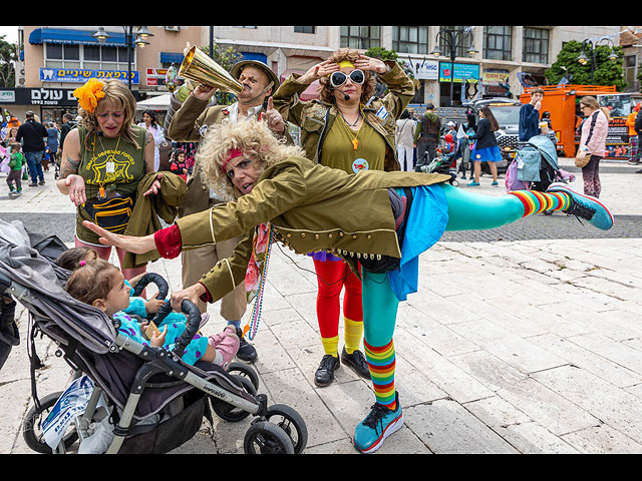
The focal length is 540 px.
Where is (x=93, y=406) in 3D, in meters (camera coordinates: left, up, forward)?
(1.01, -0.74, 2.41)

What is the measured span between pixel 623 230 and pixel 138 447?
24.5 feet

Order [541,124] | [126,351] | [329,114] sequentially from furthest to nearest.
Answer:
[541,124] → [329,114] → [126,351]

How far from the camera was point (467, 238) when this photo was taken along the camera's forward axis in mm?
7434

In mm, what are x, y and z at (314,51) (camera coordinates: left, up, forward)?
(411, 11911, 34281)

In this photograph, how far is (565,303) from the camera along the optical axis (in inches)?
185

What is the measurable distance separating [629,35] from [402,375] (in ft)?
153

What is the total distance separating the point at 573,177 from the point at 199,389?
8045 millimetres

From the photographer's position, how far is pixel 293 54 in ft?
112

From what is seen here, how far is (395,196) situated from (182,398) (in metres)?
1.34

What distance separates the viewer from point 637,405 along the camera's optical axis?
9.85 ft

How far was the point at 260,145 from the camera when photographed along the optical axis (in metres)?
2.41

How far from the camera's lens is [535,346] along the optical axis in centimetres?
380

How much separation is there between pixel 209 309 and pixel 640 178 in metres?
13.3

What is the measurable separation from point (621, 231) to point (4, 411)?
766 cm

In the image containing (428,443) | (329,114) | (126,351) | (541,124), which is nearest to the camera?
(126,351)

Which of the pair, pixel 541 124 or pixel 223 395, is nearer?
pixel 223 395

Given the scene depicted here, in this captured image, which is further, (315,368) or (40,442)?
(315,368)

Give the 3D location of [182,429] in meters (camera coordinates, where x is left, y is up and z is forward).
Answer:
(0.61, -0.84, 2.40)

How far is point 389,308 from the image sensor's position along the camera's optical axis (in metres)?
2.69

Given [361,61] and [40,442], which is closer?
[40,442]

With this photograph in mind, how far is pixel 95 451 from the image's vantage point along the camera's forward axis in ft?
7.69

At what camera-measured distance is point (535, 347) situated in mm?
3787
